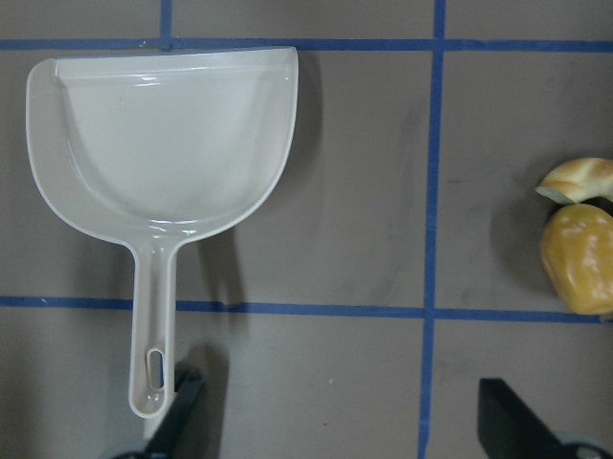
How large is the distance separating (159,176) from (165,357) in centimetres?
16.5

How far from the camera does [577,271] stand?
0.349 m

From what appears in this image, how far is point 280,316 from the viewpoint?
41.4cm

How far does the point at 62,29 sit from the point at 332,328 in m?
0.372

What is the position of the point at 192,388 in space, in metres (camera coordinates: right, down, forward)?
(-0.036, 0.049, 0.139)

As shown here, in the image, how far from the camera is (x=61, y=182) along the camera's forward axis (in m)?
0.385

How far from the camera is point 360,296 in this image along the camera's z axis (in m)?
0.409

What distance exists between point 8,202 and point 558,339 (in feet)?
1.734

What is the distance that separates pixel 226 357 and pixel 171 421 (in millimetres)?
311

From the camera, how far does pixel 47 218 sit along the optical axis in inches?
16.55

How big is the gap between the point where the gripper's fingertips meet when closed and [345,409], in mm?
279

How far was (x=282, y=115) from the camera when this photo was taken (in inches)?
15.22

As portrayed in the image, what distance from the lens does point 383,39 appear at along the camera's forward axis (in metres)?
0.393

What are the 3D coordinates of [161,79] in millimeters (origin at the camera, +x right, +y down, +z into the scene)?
(-131, -136, 399)

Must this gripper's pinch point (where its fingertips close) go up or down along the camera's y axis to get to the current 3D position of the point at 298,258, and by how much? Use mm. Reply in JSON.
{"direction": "up", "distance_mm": 32}

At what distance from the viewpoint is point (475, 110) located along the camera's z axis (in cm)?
39.3

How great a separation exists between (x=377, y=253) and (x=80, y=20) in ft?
1.134

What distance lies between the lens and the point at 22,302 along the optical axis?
0.426 m

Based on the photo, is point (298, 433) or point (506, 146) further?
point (298, 433)

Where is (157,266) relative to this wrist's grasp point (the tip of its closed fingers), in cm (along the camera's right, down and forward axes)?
(-12.9, -3.0, 18.7)

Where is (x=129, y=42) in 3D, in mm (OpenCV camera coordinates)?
(-162, -172, 404)

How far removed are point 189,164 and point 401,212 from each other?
0.198m

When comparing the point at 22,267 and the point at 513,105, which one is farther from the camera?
the point at 22,267

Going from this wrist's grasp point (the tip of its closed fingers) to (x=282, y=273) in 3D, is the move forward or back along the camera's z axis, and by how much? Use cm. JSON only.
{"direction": "forward", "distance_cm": 25.1}
